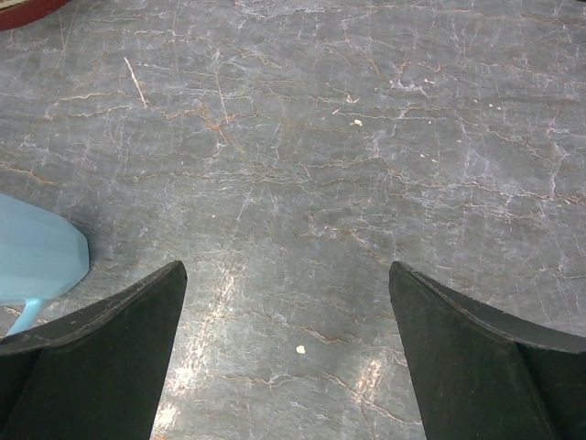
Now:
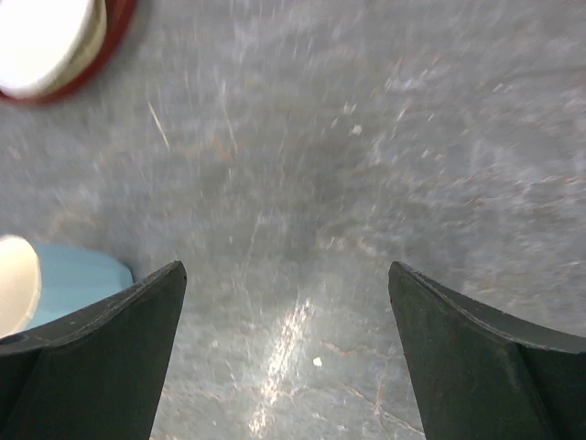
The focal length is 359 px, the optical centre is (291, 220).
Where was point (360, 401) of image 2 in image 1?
[342, 390]
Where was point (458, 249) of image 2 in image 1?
[445, 249]
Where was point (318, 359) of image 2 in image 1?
[301, 347]
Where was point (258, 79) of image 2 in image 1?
[258, 53]
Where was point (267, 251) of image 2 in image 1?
[254, 232]
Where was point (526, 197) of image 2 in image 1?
[507, 207]
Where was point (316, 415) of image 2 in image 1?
[295, 404]
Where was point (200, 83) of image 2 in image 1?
[189, 45]
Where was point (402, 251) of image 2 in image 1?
[394, 246]
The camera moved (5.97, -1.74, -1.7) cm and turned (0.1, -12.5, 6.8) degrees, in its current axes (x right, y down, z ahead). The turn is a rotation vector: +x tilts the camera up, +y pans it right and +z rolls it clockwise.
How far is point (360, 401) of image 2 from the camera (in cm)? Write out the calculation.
In image 1: (342, 390)
Lens distortion: small
Without the rotation = (342, 390) rotated by (-0.1, 12.5, -6.8) degrees = (448, 389)
Shift in x = 448 − 360 = 88 px
Pixels from centre = 448 − 291 = 157 px
Depth = (focal length × move right − pixels from centre × move ahead) ÷ shift = (359 × 5.97 − 157 × (-1.7)) ÷ 88 = (2143.23 − (-266.9)) ÷ 88 = 2410.13 ÷ 88 = 27.4 cm
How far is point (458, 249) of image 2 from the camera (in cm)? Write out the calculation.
In image 1: (445, 249)
Lens distortion: small
Without the rotation = (445, 249) rotated by (-0.1, 12.5, -6.8) degrees = (552, 228)
Shift in x = 552 − 458 = 94 px
Pixels from centre = 552 − 291 = 261 px
Depth = (focal length × move right − pixels from centre × move ahead) ÷ shift = (359 × 5.97 − 261 × (-1.7)) ÷ 94 = (2143.23 − (-443.7)) ÷ 94 = 2586.93 ÷ 94 = 27.5 cm
